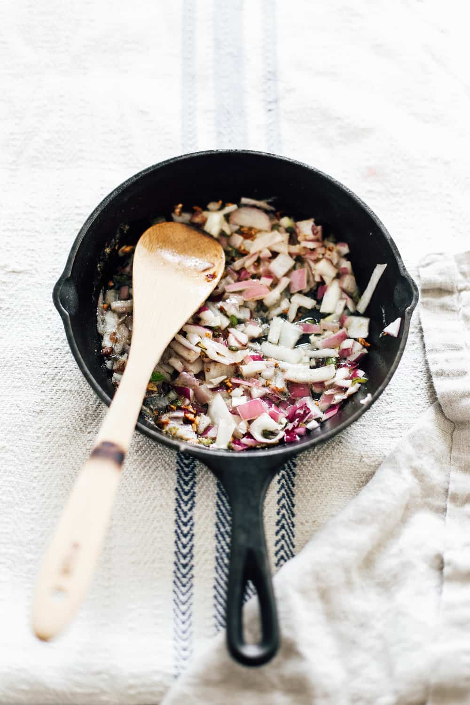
- Is the spoon handle seen at (87,510)'s width under 10 millimeters? (yes/no)
- No.
- Is the cast iron skillet seen at (296,203)'s width under 100 millimeters? (yes/no)
- No.
- Is the diced onion piece seen at (309,373)'s width under 25 millimeters? (yes/no)
- Yes.
- Quick check: width of the chopped white onion seen at (371,287)? Tell me briefly.
- Just about 6 millimeters.
- Which has the bigger maximum extent, the chopped white onion seen at (371,287) or the cast iron skillet seen at (296,203)? Answer in a sentence.
- The cast iron skillet is physically larger.
- nearer the camera? the spoon handle seen at (87,510) or the cast iron skillet seen at (296,203)
Answer in a sentence.
- The spoon handle is closest.
